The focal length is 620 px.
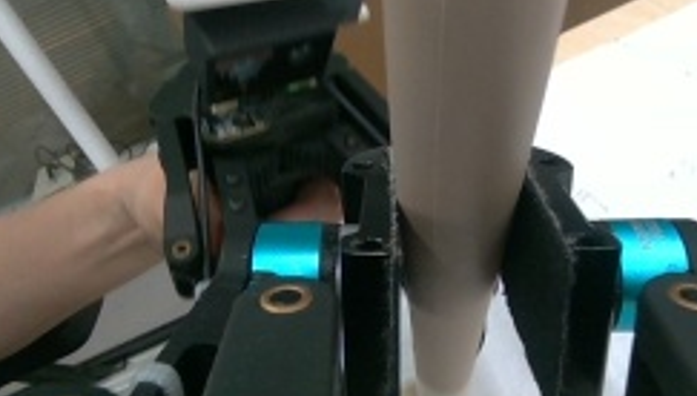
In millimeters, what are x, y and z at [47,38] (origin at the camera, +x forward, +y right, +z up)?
(2501, -1182, 630)

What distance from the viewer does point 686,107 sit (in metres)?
0.411

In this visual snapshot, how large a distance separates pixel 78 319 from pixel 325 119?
278mm

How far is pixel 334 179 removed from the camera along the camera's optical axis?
22.9cm

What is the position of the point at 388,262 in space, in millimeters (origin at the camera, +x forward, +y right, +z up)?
(80, 5, -8)

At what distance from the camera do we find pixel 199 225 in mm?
195

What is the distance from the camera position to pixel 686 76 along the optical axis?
44.0 cm

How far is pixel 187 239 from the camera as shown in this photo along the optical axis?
0.190 metres

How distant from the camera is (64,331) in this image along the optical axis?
1.347 ft

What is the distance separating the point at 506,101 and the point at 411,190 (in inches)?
0.82

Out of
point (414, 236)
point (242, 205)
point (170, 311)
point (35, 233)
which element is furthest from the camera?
point (170, 311)

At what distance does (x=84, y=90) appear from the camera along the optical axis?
2.632 m

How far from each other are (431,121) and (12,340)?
0.389m

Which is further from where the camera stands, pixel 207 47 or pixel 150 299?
pixel 150 299

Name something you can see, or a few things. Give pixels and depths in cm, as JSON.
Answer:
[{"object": "handle", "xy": [468, 119], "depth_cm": 7.5}]

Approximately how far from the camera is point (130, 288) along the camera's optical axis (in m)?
1.817

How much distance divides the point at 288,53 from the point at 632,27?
19.16 inches

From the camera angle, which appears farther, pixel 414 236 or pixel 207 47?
pixel 207 47
